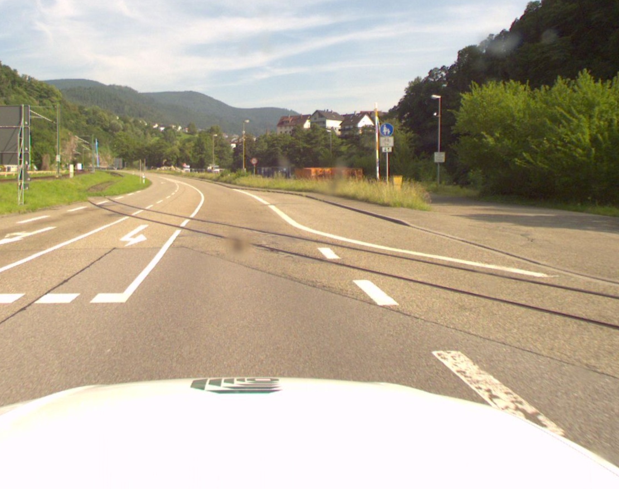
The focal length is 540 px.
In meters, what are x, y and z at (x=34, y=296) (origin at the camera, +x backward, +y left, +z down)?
(-6.21, 3.33, 0.63)

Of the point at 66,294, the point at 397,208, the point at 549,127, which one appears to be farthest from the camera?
the point at 549,127

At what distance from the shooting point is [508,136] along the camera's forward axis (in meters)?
31.1

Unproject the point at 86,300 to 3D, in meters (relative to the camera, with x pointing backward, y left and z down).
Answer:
(-6.05, 2.60, 0.65)

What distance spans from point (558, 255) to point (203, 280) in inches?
250

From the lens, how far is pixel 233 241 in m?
11.6

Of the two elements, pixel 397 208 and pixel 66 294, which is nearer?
pixel 66 294

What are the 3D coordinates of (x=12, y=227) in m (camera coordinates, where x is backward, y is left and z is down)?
(-15.03, 8.88, -0.43)

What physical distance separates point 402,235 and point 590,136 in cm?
1754

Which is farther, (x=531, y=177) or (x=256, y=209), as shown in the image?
(x=531, y=177)

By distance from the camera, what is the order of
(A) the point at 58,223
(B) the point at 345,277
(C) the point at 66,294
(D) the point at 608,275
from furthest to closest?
(A) the point at 58,223, (D) the point at 608,275, (B) the point at 345,277, (C) the point at 66,294

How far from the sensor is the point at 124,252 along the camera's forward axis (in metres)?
9.96

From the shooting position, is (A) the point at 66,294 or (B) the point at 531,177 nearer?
(A) the point at 66,294

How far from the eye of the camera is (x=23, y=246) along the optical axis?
10.8 metres

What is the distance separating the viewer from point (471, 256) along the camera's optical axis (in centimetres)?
1003

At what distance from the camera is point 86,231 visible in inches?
543

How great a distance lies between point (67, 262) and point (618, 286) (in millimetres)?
8032

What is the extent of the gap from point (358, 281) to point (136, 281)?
2.99 meters

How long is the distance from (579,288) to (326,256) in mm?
3838

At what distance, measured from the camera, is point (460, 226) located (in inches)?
589

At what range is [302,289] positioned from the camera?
270 inches

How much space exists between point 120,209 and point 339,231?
511 inches

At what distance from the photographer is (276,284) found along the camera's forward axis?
716cm
